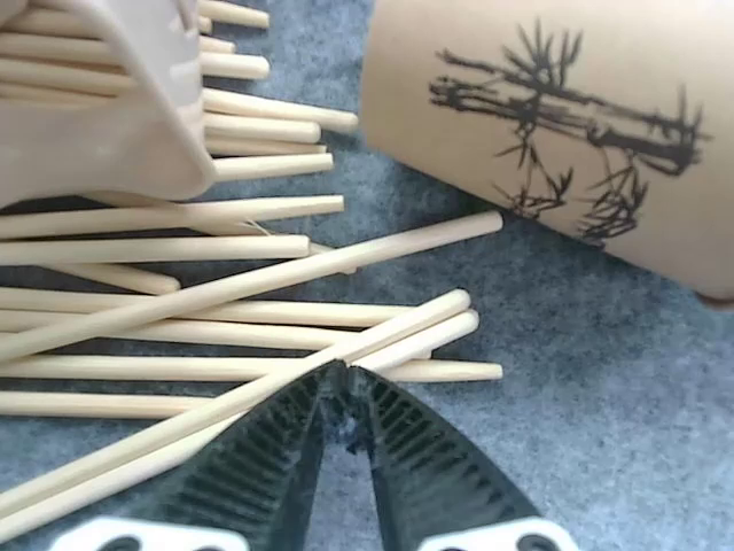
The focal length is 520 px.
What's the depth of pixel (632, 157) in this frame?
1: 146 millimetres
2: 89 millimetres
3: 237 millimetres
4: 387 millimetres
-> 2
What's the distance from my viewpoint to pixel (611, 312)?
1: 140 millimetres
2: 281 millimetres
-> 1
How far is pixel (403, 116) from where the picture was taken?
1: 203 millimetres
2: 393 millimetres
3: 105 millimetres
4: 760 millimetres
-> 3
